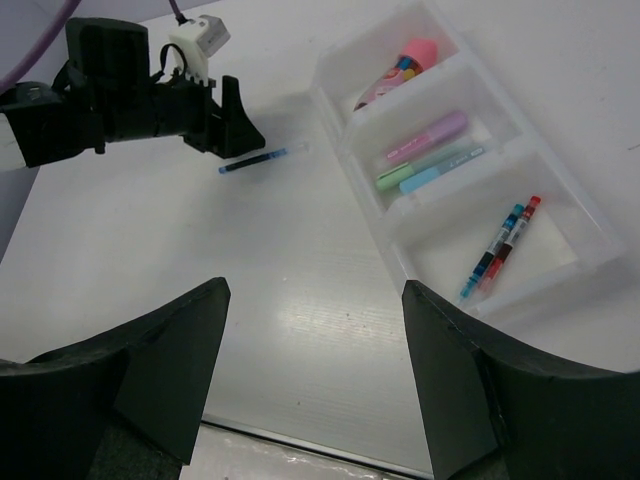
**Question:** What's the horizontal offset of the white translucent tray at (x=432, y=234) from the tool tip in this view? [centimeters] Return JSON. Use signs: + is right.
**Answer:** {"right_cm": 11.6}

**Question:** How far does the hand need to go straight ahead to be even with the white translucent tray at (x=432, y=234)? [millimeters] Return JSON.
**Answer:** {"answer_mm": 194}

